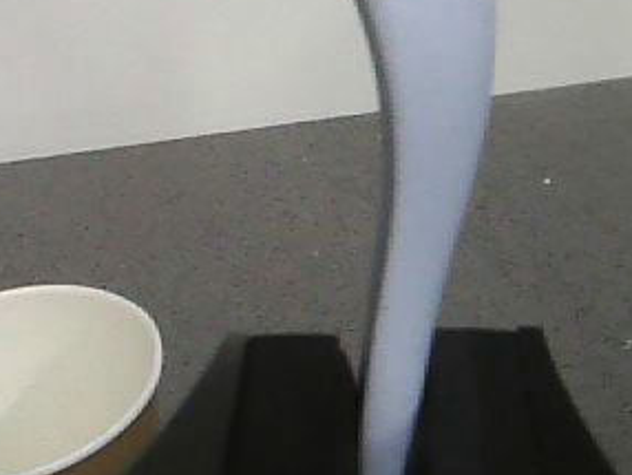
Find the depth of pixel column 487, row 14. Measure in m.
I'd say 0.096 meters.

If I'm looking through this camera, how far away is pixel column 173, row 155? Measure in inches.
That's 28.2 inches.

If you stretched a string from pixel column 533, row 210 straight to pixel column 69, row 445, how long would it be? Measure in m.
I get 0.331 meters.

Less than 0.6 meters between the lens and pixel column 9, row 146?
no

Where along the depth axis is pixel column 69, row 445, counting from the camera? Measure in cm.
Somewhere near 40.1 centimeters.

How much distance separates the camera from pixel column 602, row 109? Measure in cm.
Roughly 73.9 centimeters from the viewpoint.

